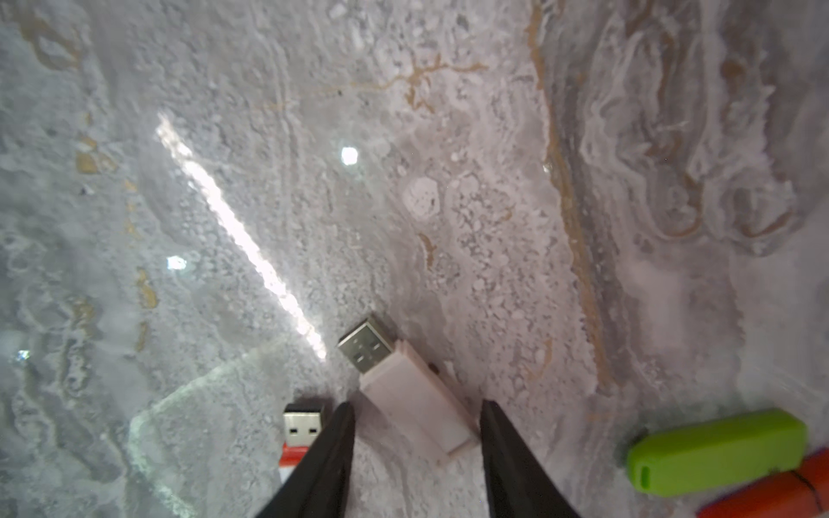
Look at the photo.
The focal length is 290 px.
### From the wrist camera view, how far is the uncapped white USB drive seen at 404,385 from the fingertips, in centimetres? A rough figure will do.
2 centimetres

